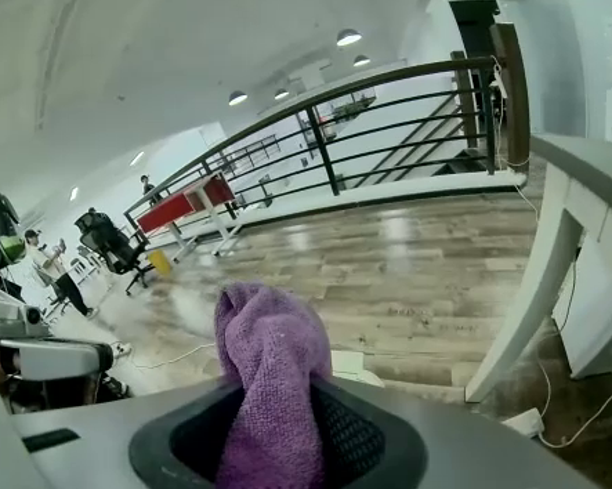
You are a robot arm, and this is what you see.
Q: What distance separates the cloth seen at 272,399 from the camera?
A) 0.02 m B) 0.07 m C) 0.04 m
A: B)
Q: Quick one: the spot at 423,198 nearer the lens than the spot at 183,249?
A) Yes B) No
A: A)
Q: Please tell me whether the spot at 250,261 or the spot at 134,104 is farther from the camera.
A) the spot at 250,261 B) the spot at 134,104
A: B)
